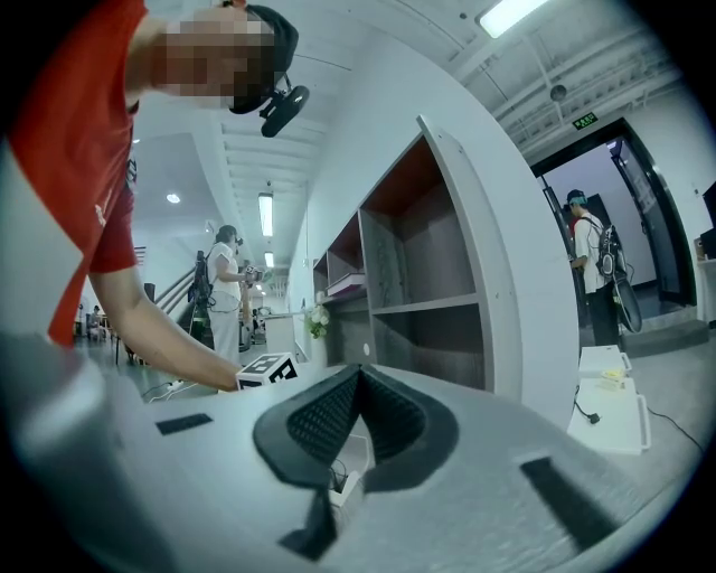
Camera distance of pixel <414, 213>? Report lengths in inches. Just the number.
16.6
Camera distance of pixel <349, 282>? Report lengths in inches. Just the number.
17.1
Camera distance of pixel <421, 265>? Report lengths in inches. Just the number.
16.2
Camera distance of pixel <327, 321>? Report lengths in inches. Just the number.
29.0
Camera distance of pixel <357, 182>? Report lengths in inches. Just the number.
30.7
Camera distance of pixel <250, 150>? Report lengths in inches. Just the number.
59.2
